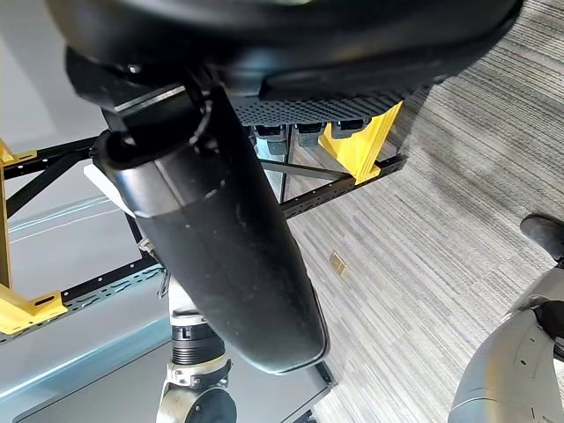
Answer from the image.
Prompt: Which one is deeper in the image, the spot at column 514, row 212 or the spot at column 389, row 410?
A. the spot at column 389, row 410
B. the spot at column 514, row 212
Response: A.

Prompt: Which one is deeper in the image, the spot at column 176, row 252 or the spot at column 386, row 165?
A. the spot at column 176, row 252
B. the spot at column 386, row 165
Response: B.

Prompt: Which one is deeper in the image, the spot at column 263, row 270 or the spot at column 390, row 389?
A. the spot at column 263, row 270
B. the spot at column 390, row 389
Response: B.

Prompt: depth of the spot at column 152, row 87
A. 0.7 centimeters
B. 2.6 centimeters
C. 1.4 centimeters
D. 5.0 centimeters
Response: D.

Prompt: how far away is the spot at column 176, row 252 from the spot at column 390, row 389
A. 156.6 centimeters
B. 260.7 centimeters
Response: A.

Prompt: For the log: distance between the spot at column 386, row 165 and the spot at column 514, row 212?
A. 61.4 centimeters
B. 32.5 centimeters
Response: B.

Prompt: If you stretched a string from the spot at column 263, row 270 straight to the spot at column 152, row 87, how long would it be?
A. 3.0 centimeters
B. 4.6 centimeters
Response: B.

